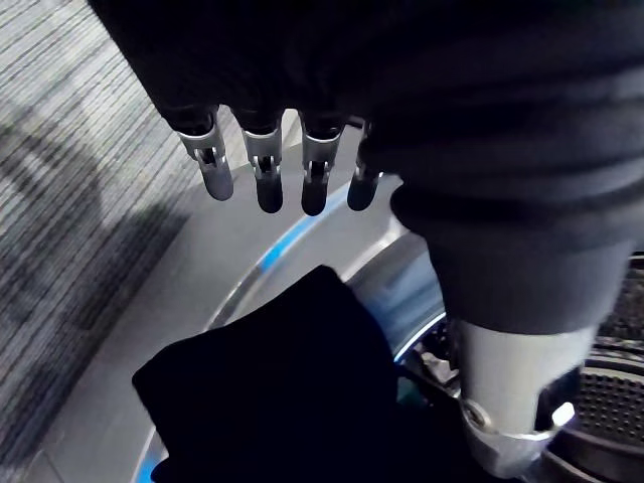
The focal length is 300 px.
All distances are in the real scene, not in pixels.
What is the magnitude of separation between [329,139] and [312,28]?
0.225ft

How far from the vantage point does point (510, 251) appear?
0.061 m

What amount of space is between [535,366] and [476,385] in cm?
2.1

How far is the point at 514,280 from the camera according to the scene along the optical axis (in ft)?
0.215

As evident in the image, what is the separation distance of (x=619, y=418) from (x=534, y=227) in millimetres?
641

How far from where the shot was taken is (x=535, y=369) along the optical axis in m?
0.085

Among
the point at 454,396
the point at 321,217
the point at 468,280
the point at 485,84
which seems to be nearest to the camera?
the point at 485,84

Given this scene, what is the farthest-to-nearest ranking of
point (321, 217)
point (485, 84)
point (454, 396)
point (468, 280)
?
point (321, 217), point (454, 396), point (468, 280), point (485, 84)

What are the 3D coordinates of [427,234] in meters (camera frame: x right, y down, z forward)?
(0.022, -0.004, 0.070)

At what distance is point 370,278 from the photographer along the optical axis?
0.184 metres

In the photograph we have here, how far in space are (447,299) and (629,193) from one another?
44 mm

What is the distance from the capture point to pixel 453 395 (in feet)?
0.461

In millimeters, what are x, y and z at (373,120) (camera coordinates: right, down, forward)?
(10, -30, 69)

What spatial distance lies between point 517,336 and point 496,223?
0.039 metres

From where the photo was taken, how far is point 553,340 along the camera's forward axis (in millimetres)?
81

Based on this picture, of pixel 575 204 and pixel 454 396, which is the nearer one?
pixel 575 204

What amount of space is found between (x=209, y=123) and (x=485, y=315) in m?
0.105

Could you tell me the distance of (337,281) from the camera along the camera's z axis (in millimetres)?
178

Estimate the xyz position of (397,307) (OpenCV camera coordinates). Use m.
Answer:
(0.039, 0.032, 0.172)

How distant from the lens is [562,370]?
83 mm

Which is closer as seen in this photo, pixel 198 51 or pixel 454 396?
pixel 198 51

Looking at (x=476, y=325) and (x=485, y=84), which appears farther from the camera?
(x=476, y=325)

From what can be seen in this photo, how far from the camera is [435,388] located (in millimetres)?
146
